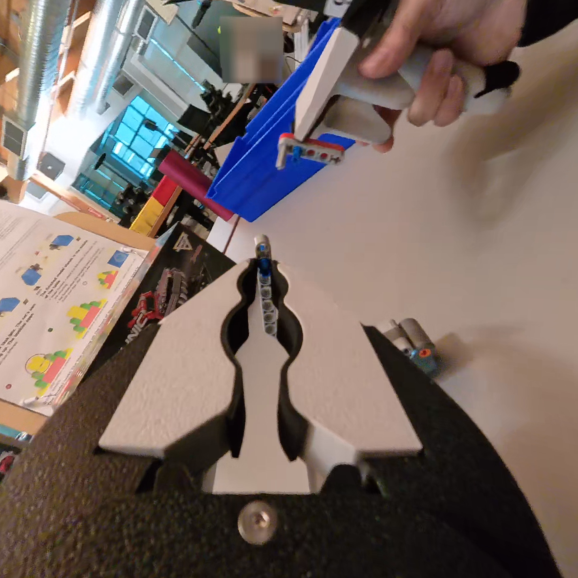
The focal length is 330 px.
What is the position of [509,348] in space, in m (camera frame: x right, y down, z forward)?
(0.118, 0.033, 0.188)

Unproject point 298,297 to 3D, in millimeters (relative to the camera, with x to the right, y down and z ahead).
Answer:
(2, 3, 110)

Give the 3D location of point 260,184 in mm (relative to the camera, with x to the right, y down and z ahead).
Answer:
(-56, -182, 577)

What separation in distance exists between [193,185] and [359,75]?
0.628 m

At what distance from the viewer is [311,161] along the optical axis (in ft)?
1.730

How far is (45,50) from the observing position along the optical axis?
141.24 inches

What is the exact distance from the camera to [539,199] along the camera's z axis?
0.228 meters

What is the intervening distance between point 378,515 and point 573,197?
0.786 ft

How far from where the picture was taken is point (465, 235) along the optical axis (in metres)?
0.255

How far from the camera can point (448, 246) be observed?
260 mm

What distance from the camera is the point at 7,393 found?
1.268 feet

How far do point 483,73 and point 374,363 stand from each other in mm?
247

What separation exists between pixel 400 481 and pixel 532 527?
20 mm

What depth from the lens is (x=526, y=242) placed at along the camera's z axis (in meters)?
0.218

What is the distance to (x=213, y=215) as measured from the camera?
15.169 ft

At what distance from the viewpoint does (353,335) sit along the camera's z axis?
0.312ft
